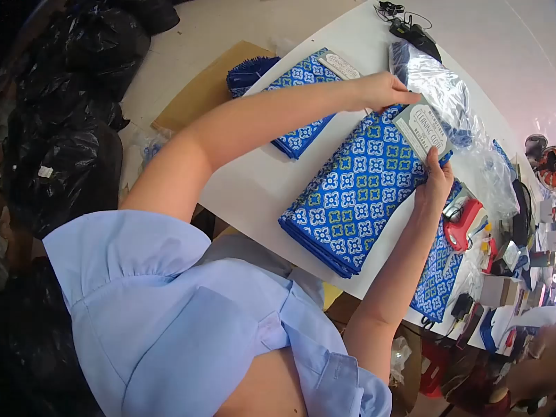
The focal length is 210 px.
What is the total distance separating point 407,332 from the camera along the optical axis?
76.6cm

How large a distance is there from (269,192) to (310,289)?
26.9cm

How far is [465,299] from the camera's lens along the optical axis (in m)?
0.391

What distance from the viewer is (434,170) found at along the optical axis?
275 mm

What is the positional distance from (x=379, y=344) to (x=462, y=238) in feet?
1.070

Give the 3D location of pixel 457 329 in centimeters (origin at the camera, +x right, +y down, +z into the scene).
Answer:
(53.1, 38.1, 39.4)

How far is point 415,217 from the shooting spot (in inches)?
11.66

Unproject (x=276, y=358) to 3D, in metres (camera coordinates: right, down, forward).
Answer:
(-0.005, 0.150, 0.175)

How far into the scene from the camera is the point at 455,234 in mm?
355

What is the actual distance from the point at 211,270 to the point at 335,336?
0.180m

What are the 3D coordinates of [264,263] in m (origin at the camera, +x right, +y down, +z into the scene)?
(-0.031, 0.122, 0.470)

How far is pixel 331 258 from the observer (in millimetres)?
330

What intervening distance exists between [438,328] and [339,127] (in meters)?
0.616

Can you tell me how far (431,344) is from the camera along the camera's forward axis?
1017 mm

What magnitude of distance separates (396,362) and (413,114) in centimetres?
95.6

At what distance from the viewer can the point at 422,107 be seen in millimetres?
248

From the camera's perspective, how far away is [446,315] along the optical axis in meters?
0.416

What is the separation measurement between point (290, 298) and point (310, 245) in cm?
9.6
